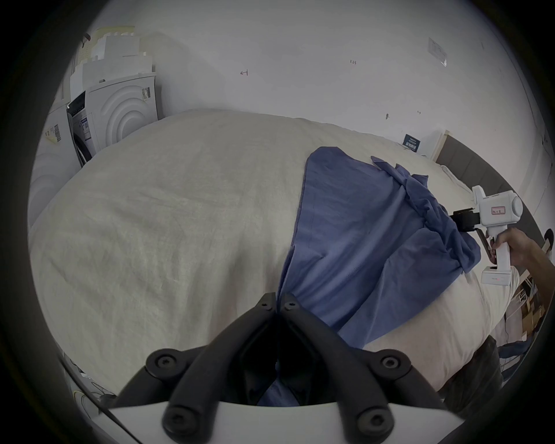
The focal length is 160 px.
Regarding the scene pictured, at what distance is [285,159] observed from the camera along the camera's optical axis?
1.162 ft

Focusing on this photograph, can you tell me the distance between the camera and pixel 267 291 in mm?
158

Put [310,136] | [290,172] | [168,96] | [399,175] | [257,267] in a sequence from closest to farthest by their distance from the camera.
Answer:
[257,267], [290,172], [399,175], [310,136], [168,96]

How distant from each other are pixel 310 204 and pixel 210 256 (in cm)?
16.5

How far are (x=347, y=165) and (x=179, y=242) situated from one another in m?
0.393

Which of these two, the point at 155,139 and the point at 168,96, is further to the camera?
the point at 168,96

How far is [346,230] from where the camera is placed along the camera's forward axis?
22.2 cm

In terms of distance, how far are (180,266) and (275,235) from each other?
4.79 inches

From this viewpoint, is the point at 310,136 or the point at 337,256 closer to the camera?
the point at 337,256

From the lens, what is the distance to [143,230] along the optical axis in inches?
7.08

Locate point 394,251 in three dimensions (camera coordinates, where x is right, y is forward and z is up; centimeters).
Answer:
(17.6, 20.5, -4.4)

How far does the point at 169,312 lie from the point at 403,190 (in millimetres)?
492

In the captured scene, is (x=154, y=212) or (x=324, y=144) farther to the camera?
(x=324, y=144)

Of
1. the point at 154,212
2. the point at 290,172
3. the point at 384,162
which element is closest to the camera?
the point at 154,212

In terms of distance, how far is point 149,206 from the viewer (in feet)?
0.691

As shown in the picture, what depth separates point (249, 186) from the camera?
0.270 m

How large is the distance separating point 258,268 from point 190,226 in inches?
4.21

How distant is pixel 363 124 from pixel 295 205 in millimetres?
1080

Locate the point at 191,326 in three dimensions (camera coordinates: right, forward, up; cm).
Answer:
(-8.1, 12.1, -9.7)

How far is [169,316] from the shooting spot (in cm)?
12.1

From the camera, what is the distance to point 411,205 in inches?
11.67

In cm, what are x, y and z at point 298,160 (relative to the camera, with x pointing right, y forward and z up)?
(4.8, 36.0, 14.2)

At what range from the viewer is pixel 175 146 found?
0.368 metres
